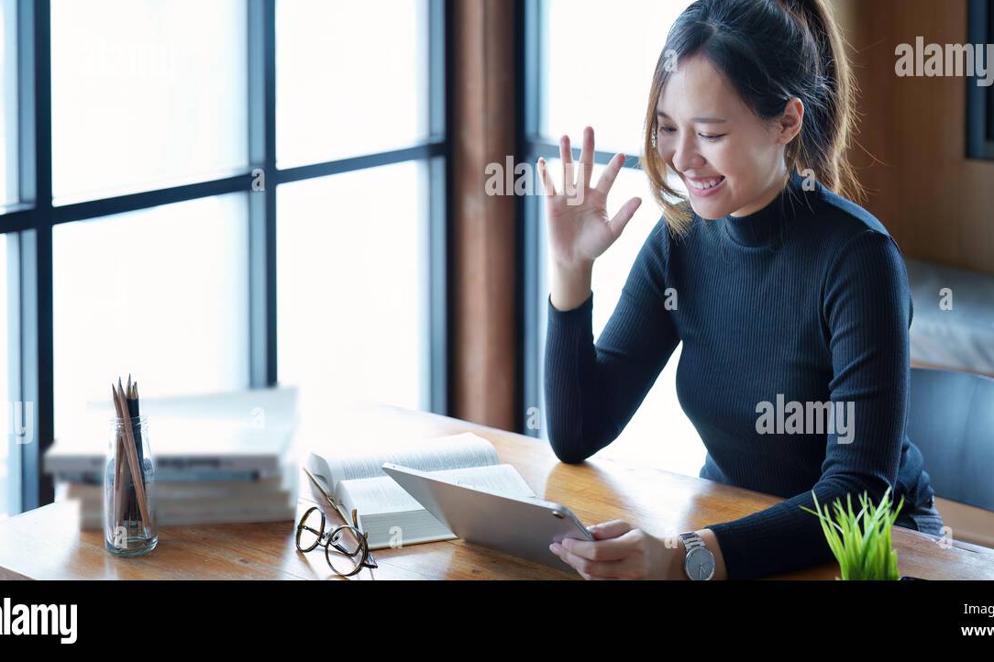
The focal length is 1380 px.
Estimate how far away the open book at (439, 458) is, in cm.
190.6
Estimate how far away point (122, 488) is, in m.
1.701
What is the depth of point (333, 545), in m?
1.731
